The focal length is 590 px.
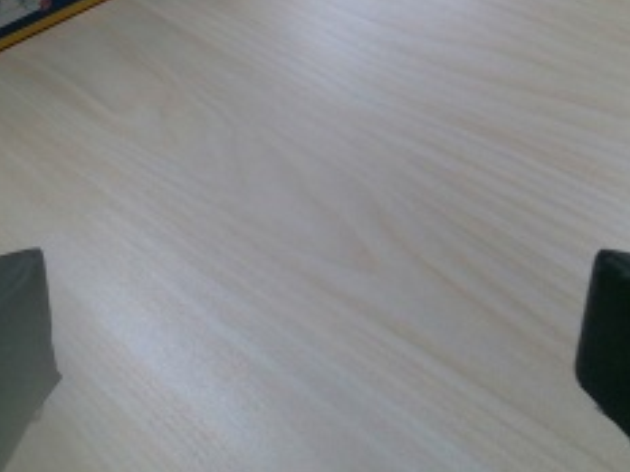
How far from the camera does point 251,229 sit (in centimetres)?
20.8

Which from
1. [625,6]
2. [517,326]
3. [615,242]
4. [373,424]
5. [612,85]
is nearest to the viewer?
[373,424]

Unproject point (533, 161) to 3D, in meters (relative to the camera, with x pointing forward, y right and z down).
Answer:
(0.232, 0.082, -0.028)

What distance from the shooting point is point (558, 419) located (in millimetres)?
172

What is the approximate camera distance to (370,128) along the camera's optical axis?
0.241m

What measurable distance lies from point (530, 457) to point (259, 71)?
18.4cm

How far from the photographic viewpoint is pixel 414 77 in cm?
26.1

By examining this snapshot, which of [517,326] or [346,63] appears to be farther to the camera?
[346,63]

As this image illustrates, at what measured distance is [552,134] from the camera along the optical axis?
9.50 inches

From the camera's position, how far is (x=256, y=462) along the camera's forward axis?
6.32 inches

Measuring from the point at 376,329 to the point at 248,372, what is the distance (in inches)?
1.65

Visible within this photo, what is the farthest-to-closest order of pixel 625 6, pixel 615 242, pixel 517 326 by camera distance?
pixel 625 6 → pixel 615 242 → pixel 517 326

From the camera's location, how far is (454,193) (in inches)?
8.71

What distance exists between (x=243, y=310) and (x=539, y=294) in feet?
0.312

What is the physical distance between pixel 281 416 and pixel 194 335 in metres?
0.037

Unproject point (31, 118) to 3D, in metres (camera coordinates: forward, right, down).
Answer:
(0.241, -0.121, -0.050)

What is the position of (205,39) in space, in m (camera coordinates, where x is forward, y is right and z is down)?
(0.276, -0.052, -0.093)

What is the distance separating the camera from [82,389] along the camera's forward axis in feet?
0.560

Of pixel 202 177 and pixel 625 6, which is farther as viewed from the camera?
pixel 625 6

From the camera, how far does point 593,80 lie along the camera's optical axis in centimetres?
26.2

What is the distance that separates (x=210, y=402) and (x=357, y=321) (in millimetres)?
52

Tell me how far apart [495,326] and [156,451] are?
108mm

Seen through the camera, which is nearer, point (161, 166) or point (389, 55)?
point (161, 166)
